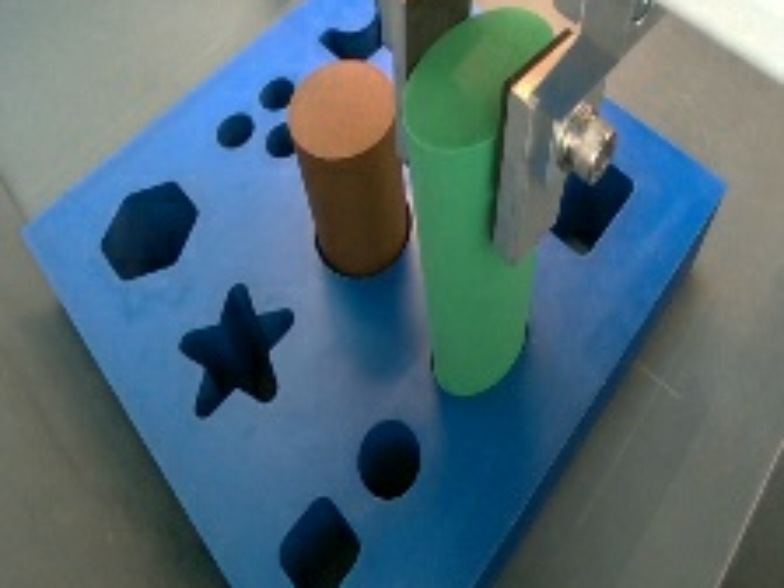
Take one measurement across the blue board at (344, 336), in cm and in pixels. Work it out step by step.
Actual size ~ 23.5 cm
Edge pixels: (96, 173), (555, 475)
Size in the image = sqrt((555 - 96)**2 + (475 - 173)**2) = 549 px
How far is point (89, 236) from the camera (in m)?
0.247
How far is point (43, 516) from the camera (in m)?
0.198
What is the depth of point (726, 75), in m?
0.348
